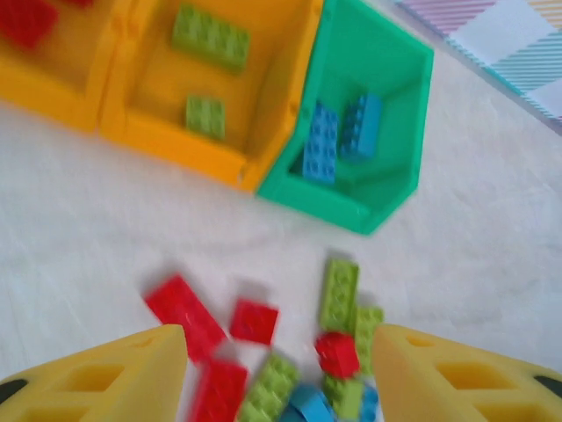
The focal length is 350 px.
Is distance camera to point [99, 156] smaller than 50 centimeters? (Y/N)

Y

How far away does the containers near [342, 207] sit from the point where this was shot, in centimetres?

From the look of it, the containers near [342, 207] are 29.8 centimeters from the camera.

What's farther from the viewpoint: point [359, 360] or point [519, 131]?

Between point [359, 360] and point [519, 131], the more distant from the lens is point [519, 131].

